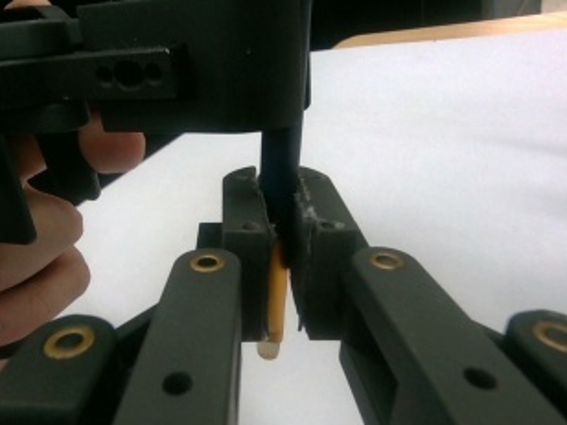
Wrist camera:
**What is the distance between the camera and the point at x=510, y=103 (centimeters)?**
about 30.6 centimeters

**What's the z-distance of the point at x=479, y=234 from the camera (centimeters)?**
about 22.0 centimeters

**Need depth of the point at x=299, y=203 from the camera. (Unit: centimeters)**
about 10.7 centimeters

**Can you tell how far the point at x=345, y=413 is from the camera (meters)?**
about 0.167 meters

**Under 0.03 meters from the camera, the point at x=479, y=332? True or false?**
false

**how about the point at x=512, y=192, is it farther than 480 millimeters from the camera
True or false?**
false

